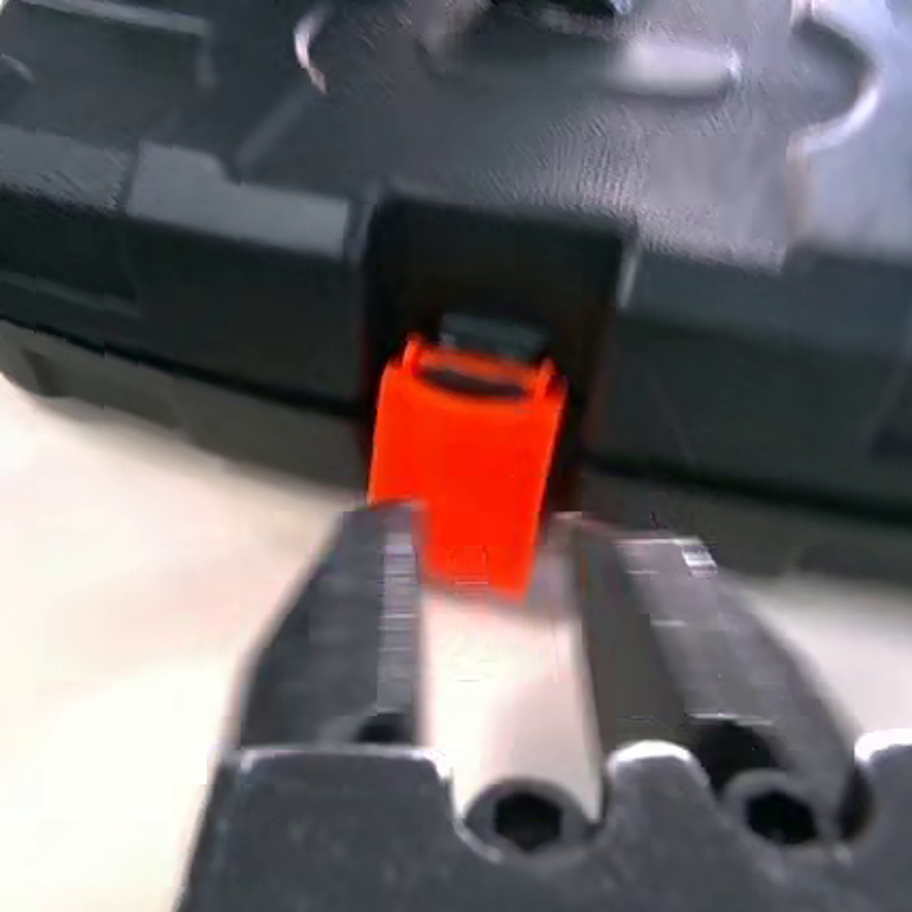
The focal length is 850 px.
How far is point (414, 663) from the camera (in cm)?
7.2
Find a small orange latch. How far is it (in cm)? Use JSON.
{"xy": [467, 431], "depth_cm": 12.8}
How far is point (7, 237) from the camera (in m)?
0.140
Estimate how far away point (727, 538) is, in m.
0.139
